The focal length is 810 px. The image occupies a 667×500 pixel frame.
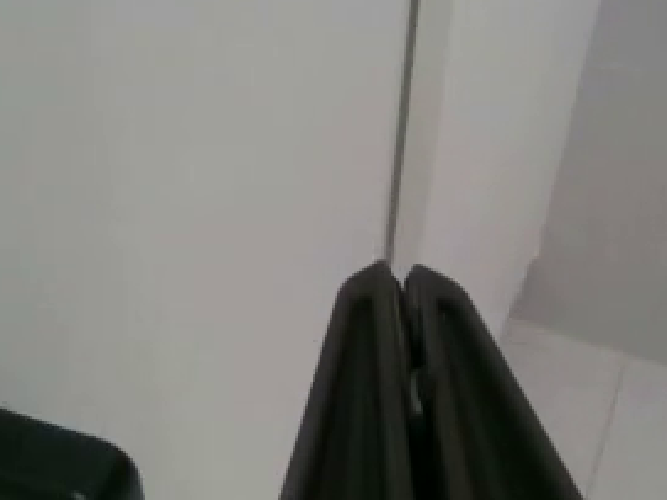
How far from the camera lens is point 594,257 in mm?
1097

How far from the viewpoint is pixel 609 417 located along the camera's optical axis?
0.991 meters

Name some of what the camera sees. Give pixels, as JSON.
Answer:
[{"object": "black bar handle", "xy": [70, 496]}]

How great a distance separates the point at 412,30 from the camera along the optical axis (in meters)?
0.412

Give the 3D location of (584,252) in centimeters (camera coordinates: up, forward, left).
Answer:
(-0.5, 110.4, -34.7)

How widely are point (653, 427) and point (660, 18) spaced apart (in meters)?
0.484

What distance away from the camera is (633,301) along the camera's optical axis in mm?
1111

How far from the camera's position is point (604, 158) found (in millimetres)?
1011

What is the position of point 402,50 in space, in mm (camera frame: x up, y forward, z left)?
(100, 412, -35)

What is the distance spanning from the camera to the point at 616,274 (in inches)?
43.28

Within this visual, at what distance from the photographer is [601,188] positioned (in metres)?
1.036

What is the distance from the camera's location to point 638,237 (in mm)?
1049
